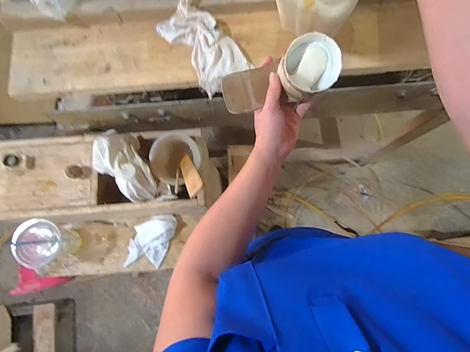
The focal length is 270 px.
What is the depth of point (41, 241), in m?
0.668
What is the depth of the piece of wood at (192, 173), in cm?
60.8
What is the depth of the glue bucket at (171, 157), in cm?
66.5
